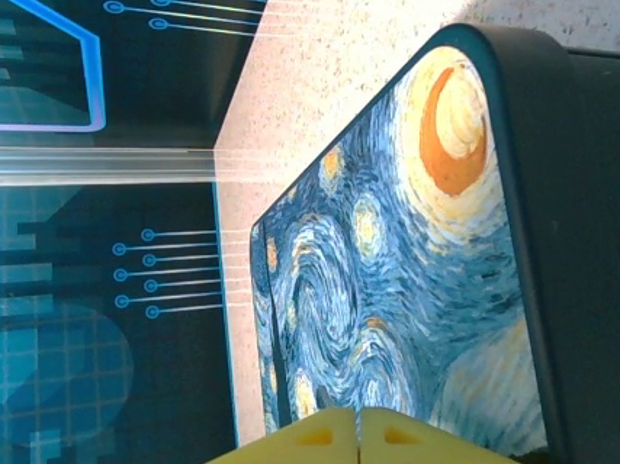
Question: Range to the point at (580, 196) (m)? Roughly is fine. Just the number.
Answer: 0.08

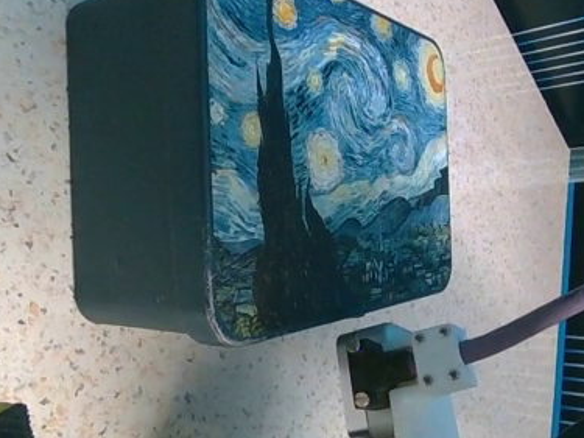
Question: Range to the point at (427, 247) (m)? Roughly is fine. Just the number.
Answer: 0.29

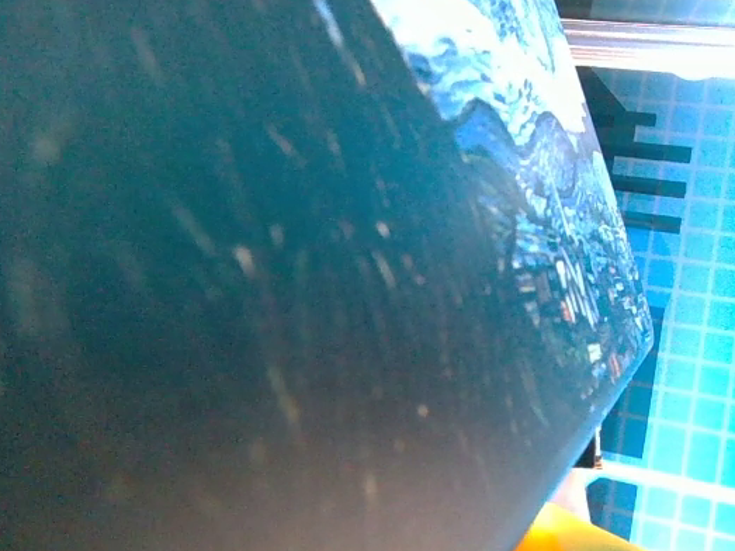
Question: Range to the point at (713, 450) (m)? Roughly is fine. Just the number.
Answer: 0.58

